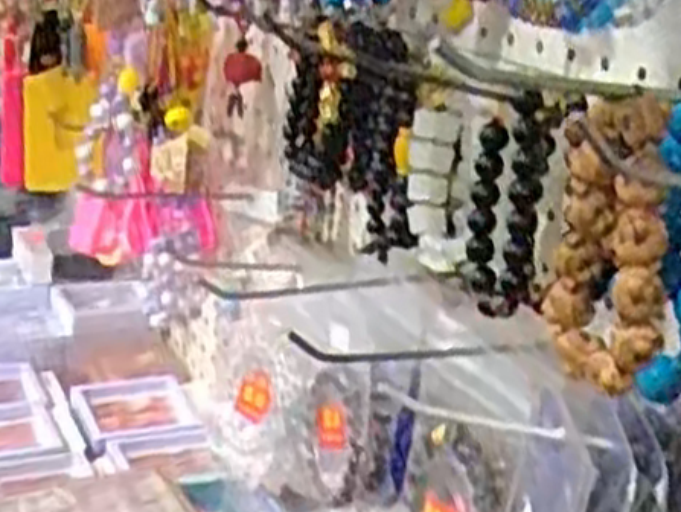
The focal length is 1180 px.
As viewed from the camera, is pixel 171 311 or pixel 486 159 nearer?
pixel 486 159

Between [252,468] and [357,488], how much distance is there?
10.4cm

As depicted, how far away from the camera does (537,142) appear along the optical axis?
0.432m

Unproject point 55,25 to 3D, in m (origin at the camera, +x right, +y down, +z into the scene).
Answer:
(-0.210, -0.171, 0.873)

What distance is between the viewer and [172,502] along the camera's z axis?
29.11 inches

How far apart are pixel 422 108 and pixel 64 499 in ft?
1.255

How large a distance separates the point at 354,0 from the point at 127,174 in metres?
0.206

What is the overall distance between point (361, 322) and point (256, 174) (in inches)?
13.03

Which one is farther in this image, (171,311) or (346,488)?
(171,311)

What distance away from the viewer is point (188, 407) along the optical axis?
38.26 inches

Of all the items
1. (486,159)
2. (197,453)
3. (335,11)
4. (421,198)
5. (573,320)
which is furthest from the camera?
(197,453)

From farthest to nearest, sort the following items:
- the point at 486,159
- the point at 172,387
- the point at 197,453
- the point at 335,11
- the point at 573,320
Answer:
the point at 172,387 → the point at 197,453 → the point at 335,11 → the point at 486,159 → the point at 573,320

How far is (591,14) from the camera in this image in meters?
0.308

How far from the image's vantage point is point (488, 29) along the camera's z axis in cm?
57.4

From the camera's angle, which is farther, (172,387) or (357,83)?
(172,387)

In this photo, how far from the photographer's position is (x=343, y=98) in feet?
1.943

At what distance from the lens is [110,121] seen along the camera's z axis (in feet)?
2.406

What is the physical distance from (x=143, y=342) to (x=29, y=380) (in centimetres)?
9.9

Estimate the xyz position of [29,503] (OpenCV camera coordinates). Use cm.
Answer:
(-19.5, 15.6, 75.6)

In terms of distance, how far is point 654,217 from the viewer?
0.359 metres

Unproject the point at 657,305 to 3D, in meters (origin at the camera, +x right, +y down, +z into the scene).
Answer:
(0.097, 0.015, 0.359)

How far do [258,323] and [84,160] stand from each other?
0.179 metres

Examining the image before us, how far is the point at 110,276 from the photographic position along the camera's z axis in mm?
1104
